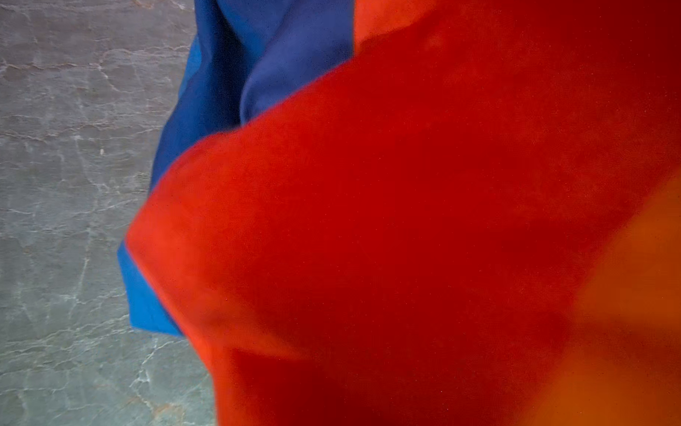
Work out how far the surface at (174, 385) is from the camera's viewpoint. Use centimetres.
Roughly 14.8 centimetres.
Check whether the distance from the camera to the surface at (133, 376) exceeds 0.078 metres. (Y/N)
Y
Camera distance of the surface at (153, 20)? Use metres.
I'd estimate 0.193 metres.
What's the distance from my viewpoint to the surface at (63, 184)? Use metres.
Estimated at 0.154 metres.
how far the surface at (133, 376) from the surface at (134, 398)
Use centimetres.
My estimate is 1.1 centimetres.
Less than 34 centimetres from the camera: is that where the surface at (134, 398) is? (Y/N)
Y
